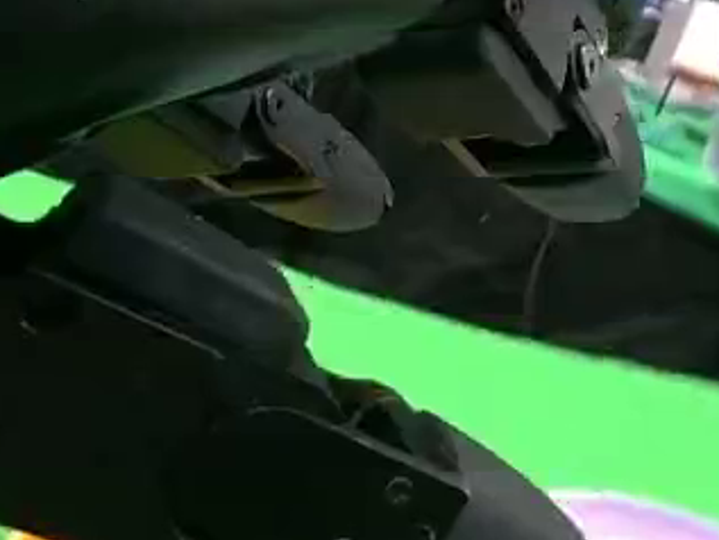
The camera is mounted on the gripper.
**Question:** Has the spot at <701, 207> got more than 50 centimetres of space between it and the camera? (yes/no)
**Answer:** Yes.

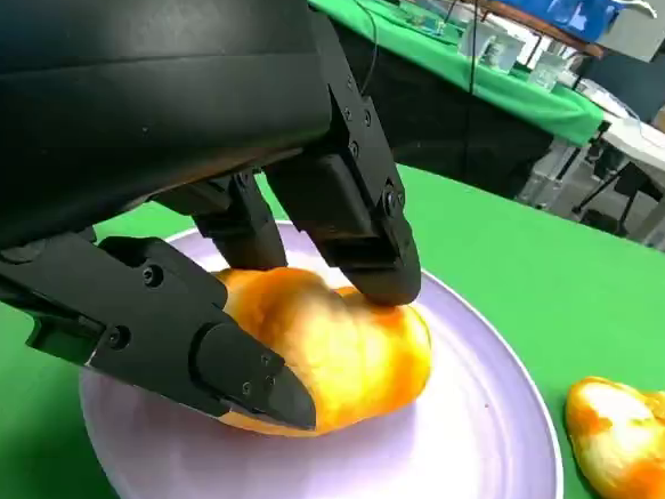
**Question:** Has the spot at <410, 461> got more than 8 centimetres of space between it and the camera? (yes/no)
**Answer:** Yes.

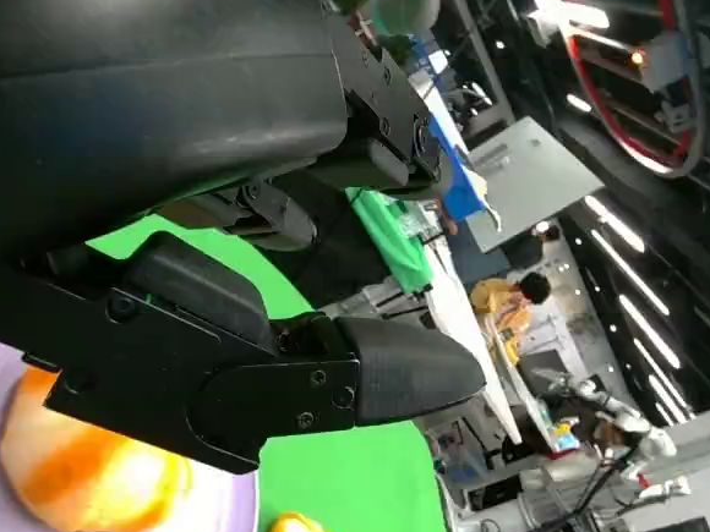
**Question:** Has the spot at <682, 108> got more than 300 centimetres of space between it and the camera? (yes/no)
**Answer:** Yes.

